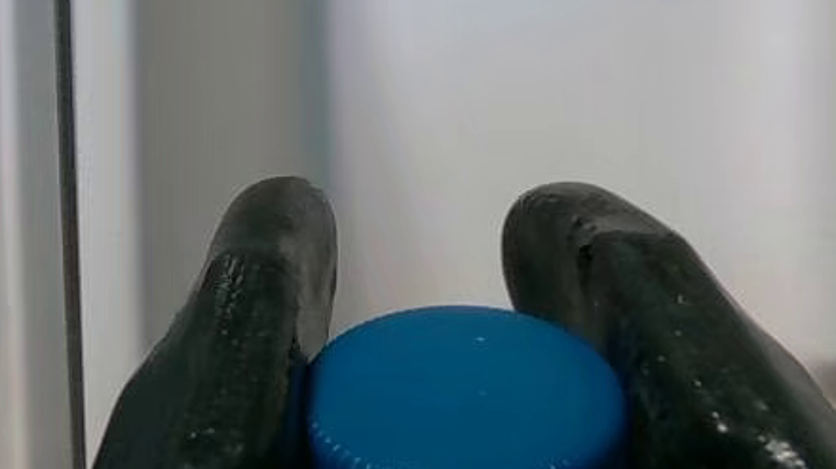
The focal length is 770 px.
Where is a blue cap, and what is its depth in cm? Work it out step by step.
Position in the image: (468, 456)
Endpoints: (310, 457), (626, 457)
Apparent span = 626 - 310 = 316 px
Real span ≈ 2.5 cm
Depth = focal length × real span / apparent span = 770 × 2.5 / 316 = 6.1 cm
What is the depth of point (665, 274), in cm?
7.1
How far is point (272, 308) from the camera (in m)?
0.069
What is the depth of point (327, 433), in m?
0.061
